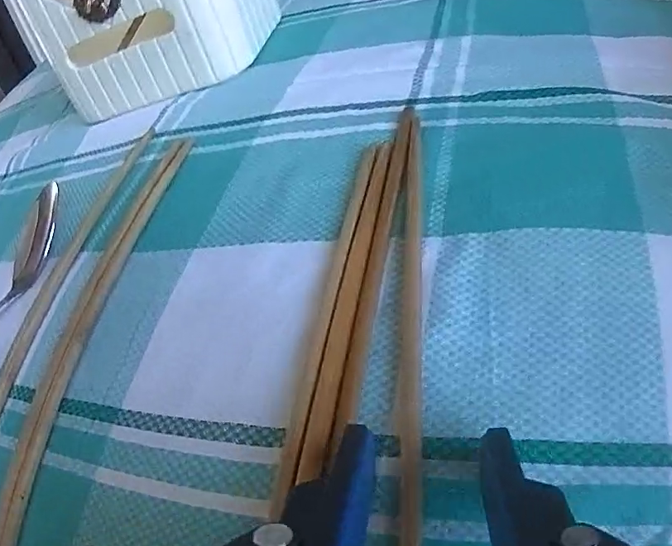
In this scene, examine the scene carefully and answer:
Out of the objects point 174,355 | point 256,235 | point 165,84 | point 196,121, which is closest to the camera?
point 174,355

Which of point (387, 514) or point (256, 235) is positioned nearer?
point (387, 514)

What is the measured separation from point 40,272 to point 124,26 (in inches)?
6.59

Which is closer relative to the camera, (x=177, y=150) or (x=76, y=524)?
(x=76, y=524)

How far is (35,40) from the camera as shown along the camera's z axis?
0.301 metres

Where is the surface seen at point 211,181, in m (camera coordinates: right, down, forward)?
(-0.062, -0.045, 0.243)

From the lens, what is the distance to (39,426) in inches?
6.57

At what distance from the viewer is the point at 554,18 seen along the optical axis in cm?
27.3

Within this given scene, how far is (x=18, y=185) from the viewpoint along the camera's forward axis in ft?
1.103

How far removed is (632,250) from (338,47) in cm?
23.4

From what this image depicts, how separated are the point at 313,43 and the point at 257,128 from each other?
0.104 meters

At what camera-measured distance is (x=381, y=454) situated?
0.429ft

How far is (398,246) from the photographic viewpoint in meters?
0.177

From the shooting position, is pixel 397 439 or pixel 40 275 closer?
pixel 397 439

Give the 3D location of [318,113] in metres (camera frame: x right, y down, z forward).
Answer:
(-0.011, -0.082, 0.256)

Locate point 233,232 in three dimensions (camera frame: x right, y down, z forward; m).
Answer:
(-0.043, -0.017, 0.210)

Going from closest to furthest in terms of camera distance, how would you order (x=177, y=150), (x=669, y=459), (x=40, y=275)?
(x=669, y=459)
(x=40, y=275)
(x=177, y=150)

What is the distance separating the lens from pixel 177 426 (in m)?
0.156

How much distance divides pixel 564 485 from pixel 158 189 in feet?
0.733

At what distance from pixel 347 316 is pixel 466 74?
0.521ft

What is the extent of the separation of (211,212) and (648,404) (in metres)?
0.189

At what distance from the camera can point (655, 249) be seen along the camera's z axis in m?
0.145

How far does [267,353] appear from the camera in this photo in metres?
0.165
